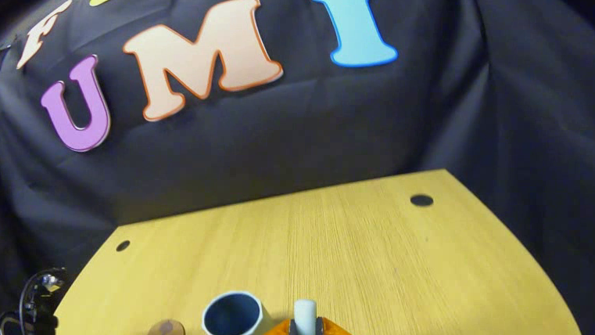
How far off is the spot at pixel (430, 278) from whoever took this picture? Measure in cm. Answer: I'd estimate 28.3 centimetres.
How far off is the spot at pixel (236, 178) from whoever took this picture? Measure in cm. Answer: I'd estimate 64.4 centimetres.
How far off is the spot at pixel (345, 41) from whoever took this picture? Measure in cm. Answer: I'd estimate 51.6 centimetres.
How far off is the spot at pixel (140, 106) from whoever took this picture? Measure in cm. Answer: I'd estimate 56.7 centimetres.
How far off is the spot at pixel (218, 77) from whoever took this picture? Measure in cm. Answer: I'd estimate 55.9 centimetres.
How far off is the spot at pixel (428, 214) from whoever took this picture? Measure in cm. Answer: I'd estimate 42.4 centimetres.
